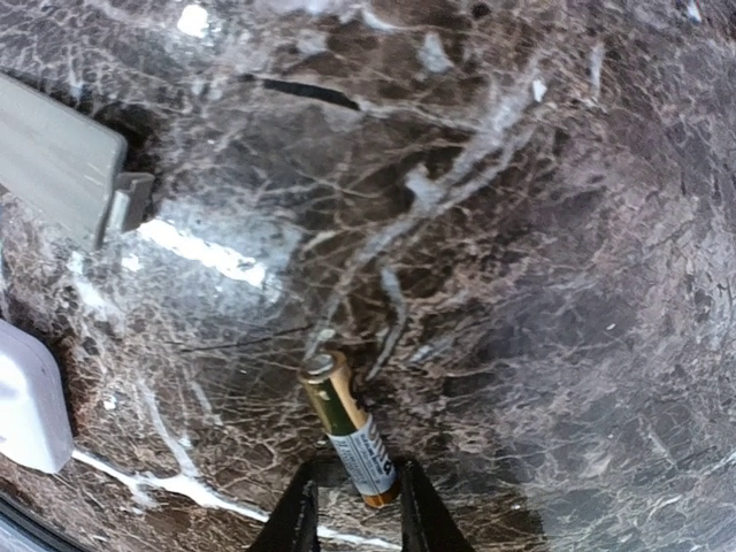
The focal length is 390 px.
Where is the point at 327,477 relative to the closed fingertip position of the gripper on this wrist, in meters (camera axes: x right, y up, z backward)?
(-0.008, -0.002, -0.002)

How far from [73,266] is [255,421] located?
0.190 ft

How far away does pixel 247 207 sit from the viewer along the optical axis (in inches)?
2.73

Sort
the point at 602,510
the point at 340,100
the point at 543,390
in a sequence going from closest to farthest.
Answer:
1. the point at 340,100
2. the point at 543,390
3. the point at 602,510

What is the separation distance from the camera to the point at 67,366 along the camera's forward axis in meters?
0.09

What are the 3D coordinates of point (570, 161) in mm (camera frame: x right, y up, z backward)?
(39, 21, -63)

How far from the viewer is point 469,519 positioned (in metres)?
0.10

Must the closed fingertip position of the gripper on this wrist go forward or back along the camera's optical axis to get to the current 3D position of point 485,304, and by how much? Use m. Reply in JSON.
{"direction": "back", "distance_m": 0.019}

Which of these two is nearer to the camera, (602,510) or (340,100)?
(340,100)

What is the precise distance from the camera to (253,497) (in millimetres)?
102

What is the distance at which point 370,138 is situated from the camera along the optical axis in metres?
0.06

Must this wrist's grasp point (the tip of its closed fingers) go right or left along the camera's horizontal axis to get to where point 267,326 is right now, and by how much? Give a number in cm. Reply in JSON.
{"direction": "left", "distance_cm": 1.9}

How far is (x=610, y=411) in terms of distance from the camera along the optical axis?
0.277 feet

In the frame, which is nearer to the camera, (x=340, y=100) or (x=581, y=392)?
(x=340, y=100)

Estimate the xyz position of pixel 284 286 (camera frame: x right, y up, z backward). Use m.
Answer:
(-0.014, -0.002, -0.075)

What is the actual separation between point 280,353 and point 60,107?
0.224 feet

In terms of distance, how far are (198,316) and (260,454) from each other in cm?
4.2

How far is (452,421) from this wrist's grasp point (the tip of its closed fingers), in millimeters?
29

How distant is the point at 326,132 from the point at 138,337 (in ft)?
0.21

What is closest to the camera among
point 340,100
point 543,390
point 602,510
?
point 340,100

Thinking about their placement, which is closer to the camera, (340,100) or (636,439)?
(340,100)

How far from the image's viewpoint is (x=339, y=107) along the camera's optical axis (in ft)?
0.20

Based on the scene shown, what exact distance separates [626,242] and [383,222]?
0.05 metres

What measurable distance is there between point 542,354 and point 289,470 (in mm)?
70

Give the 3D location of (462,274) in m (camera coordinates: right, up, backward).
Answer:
(0.020, 0.001, -0.072)

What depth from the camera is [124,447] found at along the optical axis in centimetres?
9.9

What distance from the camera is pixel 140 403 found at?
3.55 inches
